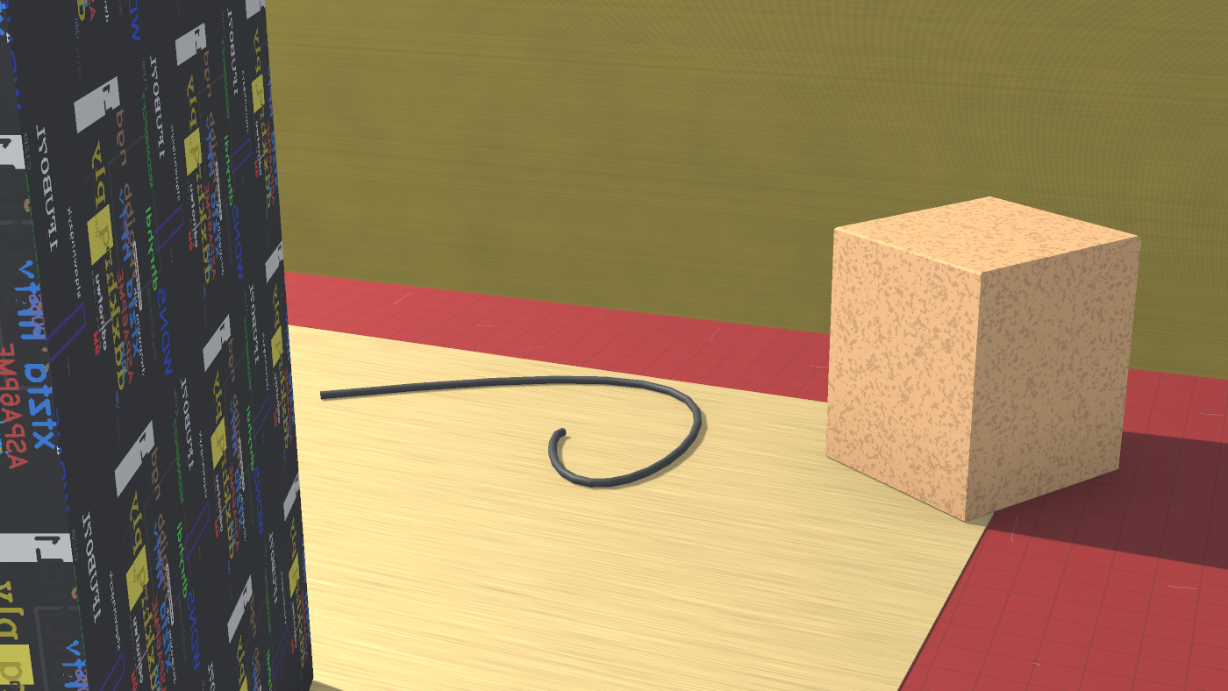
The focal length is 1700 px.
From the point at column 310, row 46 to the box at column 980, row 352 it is 27.1 inches.
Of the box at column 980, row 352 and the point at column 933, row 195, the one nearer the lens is the box at column 980, row 352.
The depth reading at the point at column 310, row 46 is 46.5 inches.
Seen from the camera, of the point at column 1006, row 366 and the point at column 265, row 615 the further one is the point at column 1006, row 366.
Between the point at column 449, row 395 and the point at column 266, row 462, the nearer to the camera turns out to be the point at column 266, row 462.
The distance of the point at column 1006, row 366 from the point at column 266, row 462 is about 11.7 inches.
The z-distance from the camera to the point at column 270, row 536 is 18.7 inches.
